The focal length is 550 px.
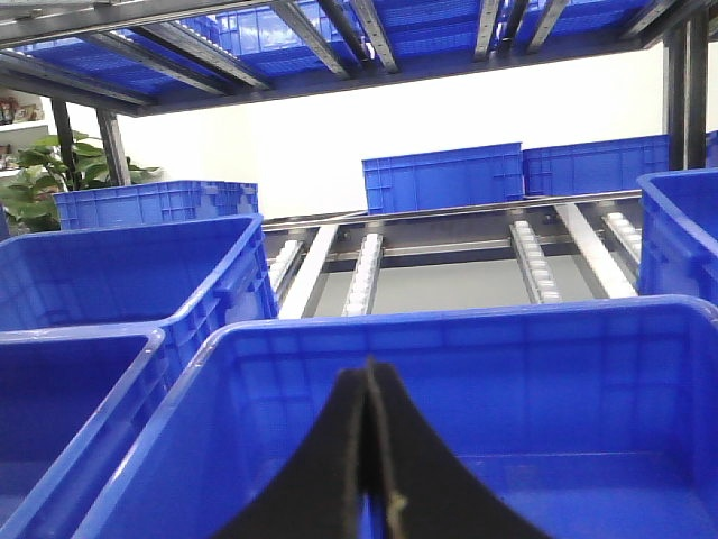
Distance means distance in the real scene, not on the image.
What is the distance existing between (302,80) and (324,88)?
0.093m

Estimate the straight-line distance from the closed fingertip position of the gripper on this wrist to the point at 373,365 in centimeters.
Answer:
0.9

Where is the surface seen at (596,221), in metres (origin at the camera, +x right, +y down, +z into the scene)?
(0.473, -0.069, 1.092)

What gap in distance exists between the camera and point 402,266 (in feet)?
3.832

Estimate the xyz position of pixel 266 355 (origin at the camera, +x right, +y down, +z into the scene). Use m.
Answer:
(-0.085, 0.093, 0.524)

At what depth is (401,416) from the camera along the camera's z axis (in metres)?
0.091

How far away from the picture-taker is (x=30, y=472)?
2.018 ft

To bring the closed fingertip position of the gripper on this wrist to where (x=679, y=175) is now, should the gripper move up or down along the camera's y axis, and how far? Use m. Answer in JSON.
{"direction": "up", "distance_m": 0.139}

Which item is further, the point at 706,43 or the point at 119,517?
the point at 706,43

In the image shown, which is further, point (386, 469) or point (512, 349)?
point (512, 349)

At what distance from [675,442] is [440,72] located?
180.5 cm

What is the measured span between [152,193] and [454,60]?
1198mm

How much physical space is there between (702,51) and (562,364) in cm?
167.3

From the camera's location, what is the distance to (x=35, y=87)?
5.560 ft

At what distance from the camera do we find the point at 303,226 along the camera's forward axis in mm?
1214

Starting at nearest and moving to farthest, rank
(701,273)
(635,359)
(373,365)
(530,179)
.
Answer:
(373,365) → (635,359) → (701,273) → (530,179)

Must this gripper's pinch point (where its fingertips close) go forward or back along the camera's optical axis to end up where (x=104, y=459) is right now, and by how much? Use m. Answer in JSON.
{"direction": "forward", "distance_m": 0.296}

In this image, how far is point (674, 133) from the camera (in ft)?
6.006

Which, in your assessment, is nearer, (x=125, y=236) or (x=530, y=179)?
(x=125, y=236)

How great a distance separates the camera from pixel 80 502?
1.252ft

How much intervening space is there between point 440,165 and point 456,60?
2.445ft

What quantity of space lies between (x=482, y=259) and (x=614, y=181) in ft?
3.061

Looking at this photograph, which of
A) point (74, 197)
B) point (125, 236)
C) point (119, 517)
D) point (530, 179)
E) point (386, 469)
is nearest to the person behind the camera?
point (386, 469)

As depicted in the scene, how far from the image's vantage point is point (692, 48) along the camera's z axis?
1713mm

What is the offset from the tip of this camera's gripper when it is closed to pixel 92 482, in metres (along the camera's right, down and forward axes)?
(-0.189, 0.128, 0.278)

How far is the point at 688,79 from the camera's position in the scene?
173.8cm

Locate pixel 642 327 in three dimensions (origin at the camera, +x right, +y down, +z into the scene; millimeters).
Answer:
(241, 59, 468)
